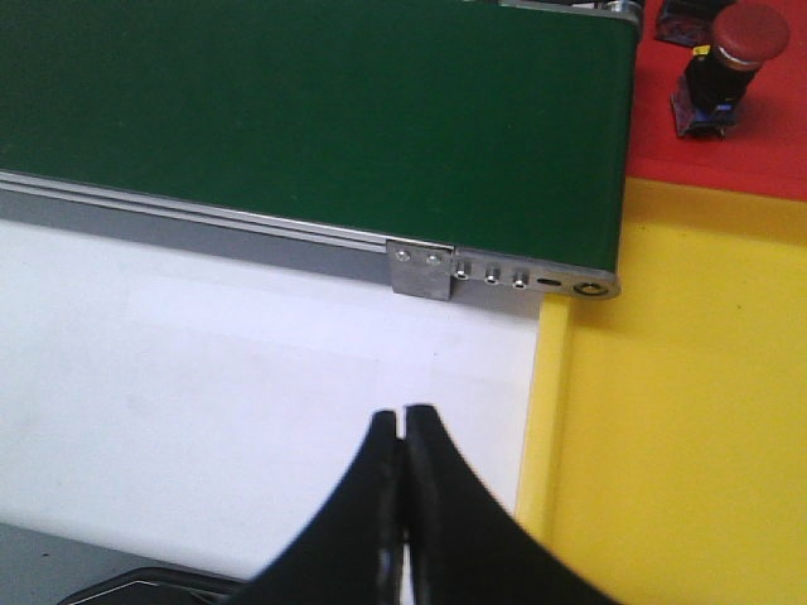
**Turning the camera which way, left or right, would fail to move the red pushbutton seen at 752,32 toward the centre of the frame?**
Left

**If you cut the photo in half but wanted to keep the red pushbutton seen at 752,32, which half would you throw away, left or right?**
Left

